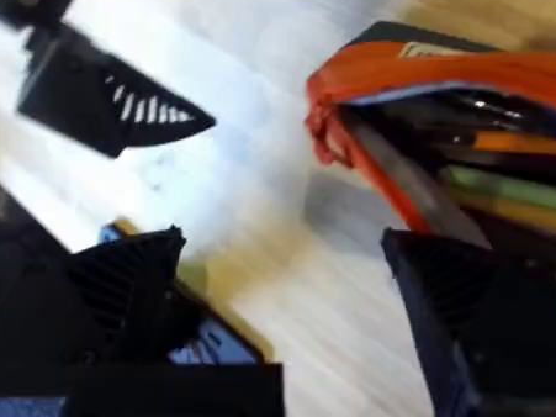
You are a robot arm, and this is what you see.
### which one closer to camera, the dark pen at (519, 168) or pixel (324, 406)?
The dark pen at (519, 168) is closer.

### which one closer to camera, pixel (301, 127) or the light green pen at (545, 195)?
The light green pen at (545, 195) is closer.

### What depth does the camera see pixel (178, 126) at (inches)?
Its depth is about 10.2 inches.

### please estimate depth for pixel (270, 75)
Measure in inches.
12.6 inches or so.

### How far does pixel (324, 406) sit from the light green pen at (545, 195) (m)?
About 0.237 meters, straight-line.

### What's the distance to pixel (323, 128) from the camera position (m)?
0.222 meters.

